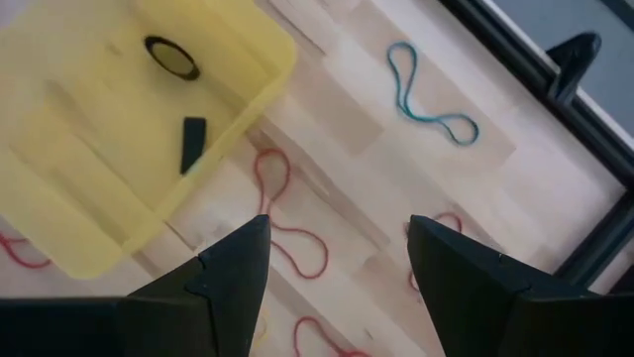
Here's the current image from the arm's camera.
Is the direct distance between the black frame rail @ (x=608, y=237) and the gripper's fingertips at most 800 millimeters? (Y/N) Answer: Y
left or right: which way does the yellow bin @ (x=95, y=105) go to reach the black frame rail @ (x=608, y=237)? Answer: right
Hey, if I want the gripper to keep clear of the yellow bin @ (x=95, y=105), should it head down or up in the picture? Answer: down
